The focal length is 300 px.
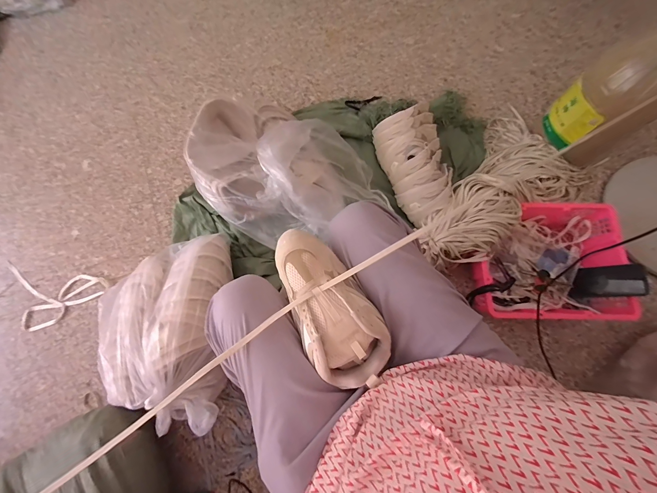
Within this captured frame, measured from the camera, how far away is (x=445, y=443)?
273 millimetres

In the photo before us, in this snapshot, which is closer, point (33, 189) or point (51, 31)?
point (33, 189)

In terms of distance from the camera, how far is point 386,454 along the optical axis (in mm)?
310

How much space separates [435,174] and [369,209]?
1.422 ft

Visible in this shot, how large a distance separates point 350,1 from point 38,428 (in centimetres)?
164.0

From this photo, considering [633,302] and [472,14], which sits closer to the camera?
[633,302]

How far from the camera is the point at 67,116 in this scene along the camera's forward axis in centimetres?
101.4

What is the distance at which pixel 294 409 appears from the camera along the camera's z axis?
14.54 inches

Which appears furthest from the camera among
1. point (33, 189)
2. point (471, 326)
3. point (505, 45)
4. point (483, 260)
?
point (505, 45)

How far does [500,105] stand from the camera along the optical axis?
3.367 feet

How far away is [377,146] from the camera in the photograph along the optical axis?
0.88 metres

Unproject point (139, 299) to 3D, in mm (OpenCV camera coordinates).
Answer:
(-446, 125, 700)

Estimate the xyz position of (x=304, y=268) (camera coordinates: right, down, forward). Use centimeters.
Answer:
(-3.4, 3.1, 41.6)

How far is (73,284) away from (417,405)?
991mm

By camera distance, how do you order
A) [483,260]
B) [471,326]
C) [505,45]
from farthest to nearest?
[505,45] → [483,260] → [471,326]

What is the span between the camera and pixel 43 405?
775mm

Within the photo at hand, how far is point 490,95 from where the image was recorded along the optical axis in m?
1.02

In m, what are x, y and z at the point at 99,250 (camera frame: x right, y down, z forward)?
(-0.689, 0.011, 0.891)

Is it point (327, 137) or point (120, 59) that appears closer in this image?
point (327, 137)

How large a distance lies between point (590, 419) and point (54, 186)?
133.2cm

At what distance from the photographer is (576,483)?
0.656 feet

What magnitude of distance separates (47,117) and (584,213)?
1.79 m

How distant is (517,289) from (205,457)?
0.94 metres
